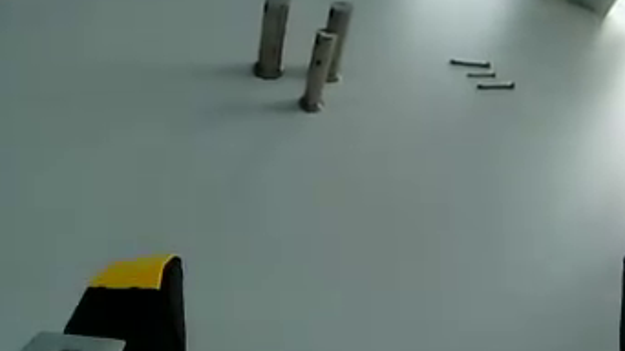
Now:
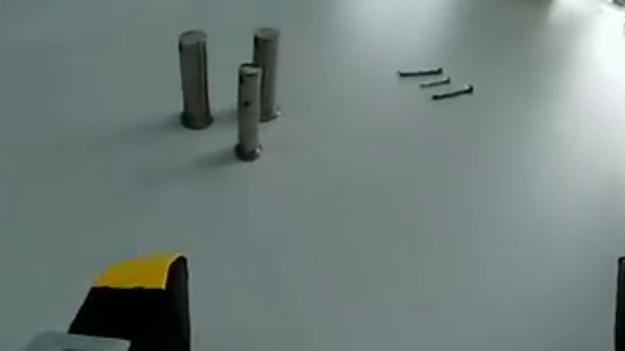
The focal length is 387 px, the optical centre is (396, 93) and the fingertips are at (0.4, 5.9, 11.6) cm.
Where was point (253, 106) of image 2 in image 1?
[323, 66]
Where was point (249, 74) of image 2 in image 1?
[325, 37]
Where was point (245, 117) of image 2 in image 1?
[315, 75]
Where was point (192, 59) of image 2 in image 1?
[274, 19]
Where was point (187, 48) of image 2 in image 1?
[271, 8]
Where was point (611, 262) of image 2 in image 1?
[616, 266]
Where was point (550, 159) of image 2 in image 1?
[577, 164]
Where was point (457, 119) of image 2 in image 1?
[498, 111]
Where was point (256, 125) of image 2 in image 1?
[322, 83]
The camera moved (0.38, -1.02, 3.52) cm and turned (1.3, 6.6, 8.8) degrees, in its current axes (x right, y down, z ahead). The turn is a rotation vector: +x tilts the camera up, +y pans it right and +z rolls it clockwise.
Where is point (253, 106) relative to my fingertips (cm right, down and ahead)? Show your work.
In image 1: (323, 66)
Lens distortion: too large to triangulate
Depth ≈ 21.7 cm
Right of the camera ≈ -8.4 cm
Down from the camera ≈ 0.7 cm
Offset = (right, down, depth) - fingertips = (-8.4, 0.7, 21.7) - (0.4, 5.9, 11.6) = (-8.8, -5.2, 10.1) cm
If I closed now, would that point be between the fingertips? no
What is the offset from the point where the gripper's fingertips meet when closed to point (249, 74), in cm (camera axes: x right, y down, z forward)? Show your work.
In image 1: (325, 37)
Lens distortion: too large to triangulate
Depth ≈ 20.6 cm
Right of the camera ≈ -8.3 cm
Down from the camera ≈ -1.1 cm
Offset = (right, down, depth) - fingertips = (-8.3, -1.1, 20.6) - (0.4, 5.9, 11.6) = (-8.7, -7.0, 9.0) cm
If I closed now, would that point be between the fingertips? no
